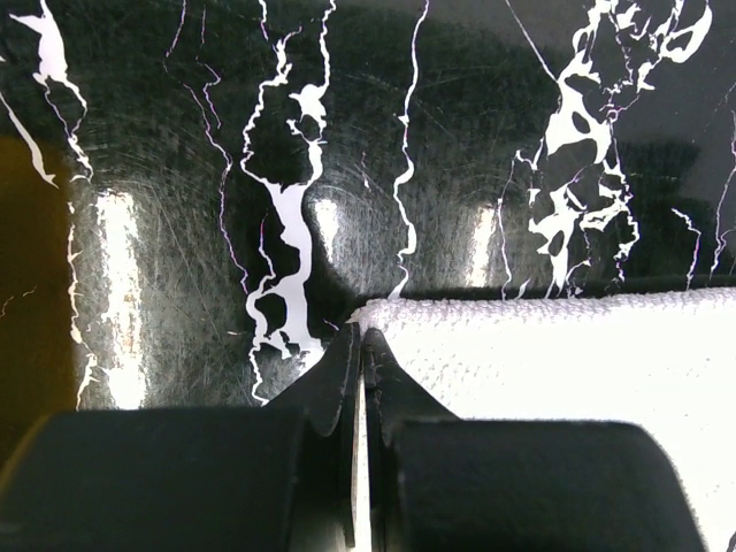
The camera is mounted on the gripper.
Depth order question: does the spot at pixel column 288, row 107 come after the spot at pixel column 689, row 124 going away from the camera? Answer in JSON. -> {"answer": false}
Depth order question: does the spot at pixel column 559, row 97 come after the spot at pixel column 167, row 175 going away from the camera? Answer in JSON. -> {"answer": true}
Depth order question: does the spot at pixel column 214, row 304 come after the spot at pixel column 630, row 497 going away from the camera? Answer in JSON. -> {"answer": true}
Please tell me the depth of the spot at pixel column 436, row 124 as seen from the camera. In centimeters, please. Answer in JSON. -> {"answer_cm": 14.1}
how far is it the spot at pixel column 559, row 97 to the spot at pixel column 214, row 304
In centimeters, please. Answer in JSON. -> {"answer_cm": 13.2}
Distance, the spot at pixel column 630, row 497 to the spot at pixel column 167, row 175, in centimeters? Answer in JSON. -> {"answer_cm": 12.8}
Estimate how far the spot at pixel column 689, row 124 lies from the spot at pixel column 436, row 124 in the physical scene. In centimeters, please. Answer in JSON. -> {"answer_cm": 10.3}
